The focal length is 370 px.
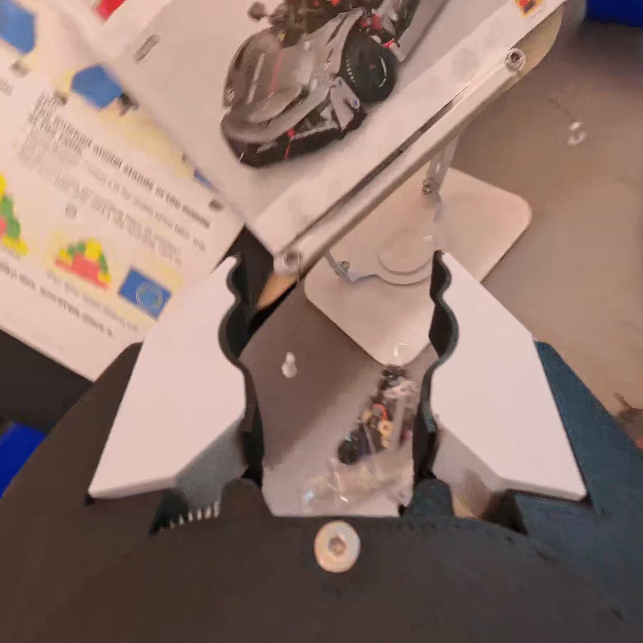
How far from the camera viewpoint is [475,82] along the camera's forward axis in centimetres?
21.8

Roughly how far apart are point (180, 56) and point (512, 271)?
0.319m

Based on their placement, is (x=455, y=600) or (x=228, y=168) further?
(x=228, y=168)

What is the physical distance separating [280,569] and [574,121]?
49.3cm

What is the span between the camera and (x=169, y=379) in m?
0.083

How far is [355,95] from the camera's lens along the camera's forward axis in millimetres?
208

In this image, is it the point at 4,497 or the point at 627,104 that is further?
the point at 627,104

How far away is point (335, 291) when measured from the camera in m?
0.420

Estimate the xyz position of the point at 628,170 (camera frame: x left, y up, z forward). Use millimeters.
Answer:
(-298, 149, 327)

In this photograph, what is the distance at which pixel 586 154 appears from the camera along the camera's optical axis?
0.349m

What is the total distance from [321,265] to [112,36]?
0.288m

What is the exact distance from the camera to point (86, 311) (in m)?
0.259

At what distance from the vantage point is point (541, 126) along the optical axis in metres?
0.380

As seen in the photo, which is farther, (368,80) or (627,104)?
(627,104)

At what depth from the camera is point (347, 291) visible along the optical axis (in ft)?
1.358

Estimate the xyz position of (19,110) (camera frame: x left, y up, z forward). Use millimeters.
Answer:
(179, 128, 217)

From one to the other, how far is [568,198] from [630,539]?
0.386m
